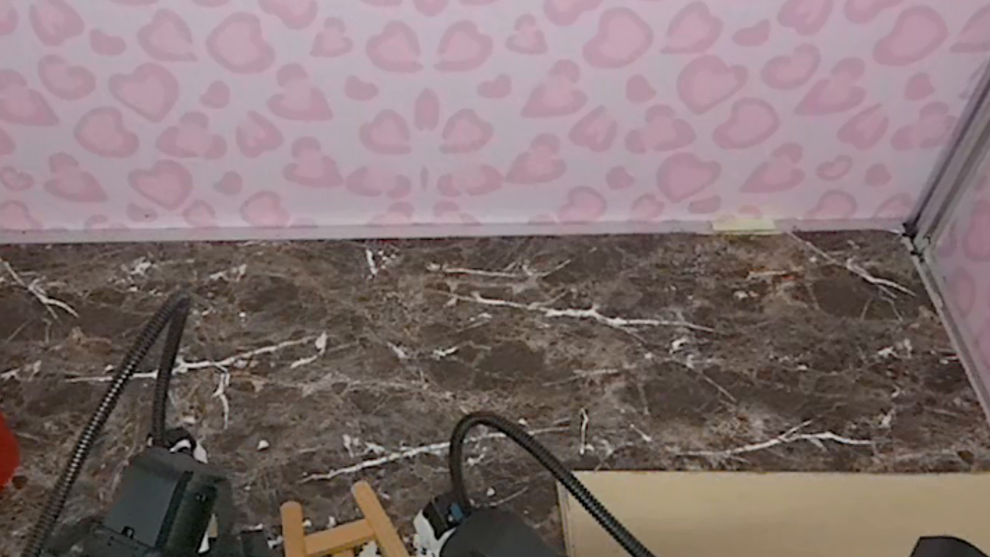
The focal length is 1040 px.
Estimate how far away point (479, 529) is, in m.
0.741
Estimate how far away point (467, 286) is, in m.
1.189
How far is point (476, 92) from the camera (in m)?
1.131
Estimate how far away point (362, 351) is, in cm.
113.1
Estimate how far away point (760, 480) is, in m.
1.017
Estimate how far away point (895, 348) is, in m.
1.127
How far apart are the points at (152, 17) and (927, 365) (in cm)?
88.8
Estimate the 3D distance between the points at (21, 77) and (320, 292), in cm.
39.4
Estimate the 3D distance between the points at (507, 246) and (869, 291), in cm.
40.9
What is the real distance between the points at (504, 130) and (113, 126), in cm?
43.5
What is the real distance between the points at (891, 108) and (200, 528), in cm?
91.2
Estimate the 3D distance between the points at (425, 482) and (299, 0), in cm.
49.6
